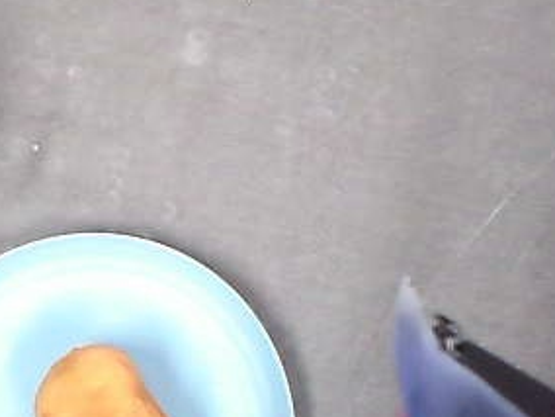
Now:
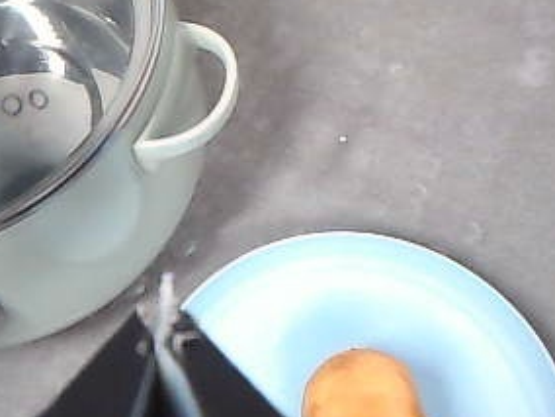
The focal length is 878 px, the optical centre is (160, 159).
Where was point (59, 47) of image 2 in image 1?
out of view
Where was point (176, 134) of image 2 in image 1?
out of view
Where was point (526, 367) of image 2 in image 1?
[233, 323]
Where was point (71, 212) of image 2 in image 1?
out of view
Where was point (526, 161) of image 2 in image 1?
[203, 135]
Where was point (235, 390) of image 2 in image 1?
on the gripper
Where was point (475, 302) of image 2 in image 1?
[180, 275]
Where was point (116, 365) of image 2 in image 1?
on the gripper
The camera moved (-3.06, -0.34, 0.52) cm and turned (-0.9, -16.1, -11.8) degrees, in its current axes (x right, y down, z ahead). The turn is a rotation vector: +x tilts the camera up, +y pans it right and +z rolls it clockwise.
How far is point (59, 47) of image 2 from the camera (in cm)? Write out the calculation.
Same point in image 1: out of view, so can't triangulate
Depth by eye: about 52.9 cm
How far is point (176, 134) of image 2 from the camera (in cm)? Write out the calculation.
Same point in image 1: out of view, so can't triangulate
Depth by eye: about 40.2 cm
